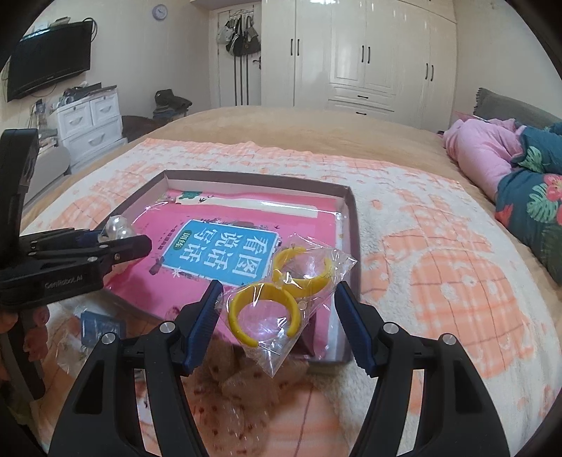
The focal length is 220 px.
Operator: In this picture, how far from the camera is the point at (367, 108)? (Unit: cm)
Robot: Looks like 205.2 centimeters.
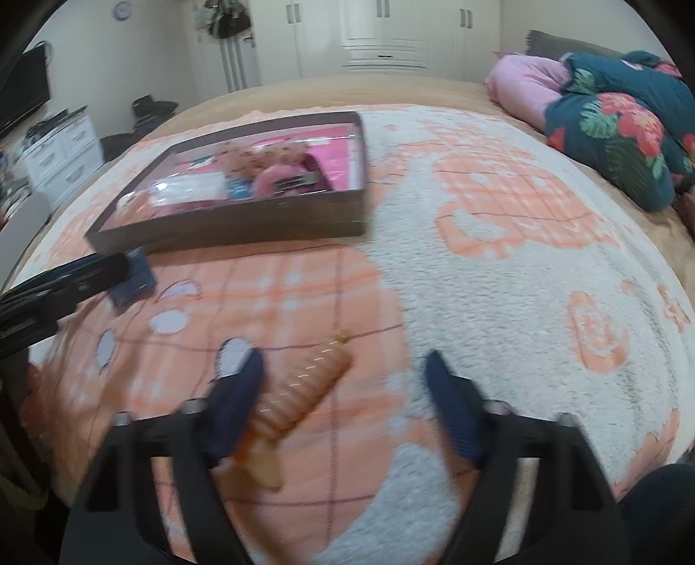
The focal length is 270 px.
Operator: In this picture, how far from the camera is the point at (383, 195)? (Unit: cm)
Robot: Looks like 22.3 centimeters.
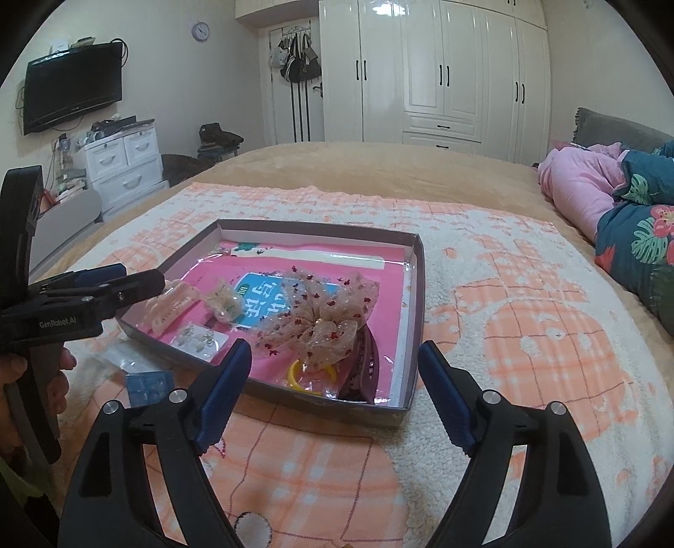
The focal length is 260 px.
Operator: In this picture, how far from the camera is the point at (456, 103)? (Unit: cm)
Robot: Looks like 184.6 centimeters.
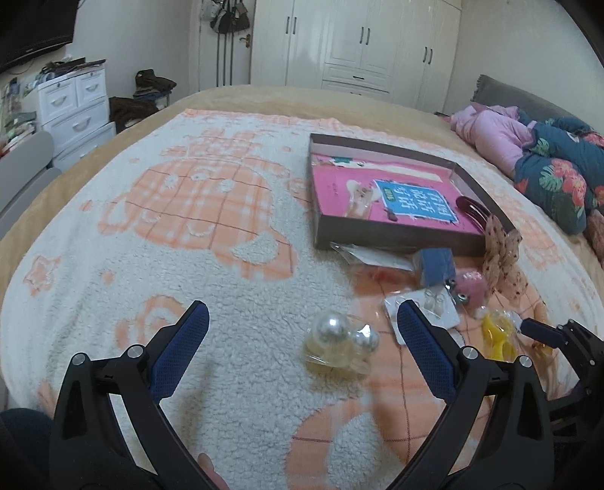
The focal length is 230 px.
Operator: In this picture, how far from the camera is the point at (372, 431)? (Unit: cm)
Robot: Looks like 9.8 centimeters.
